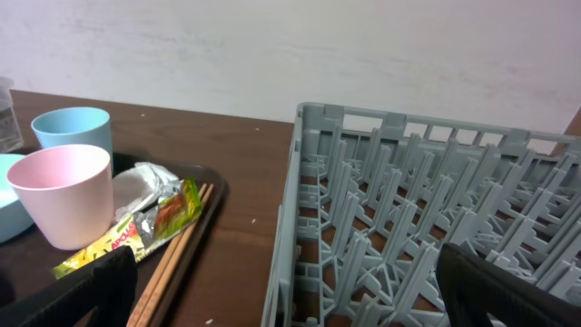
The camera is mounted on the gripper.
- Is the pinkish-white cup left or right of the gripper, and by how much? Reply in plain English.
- That's 22.9 cm to the left.
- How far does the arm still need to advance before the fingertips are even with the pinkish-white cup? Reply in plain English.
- Approximately 18.4 cm.
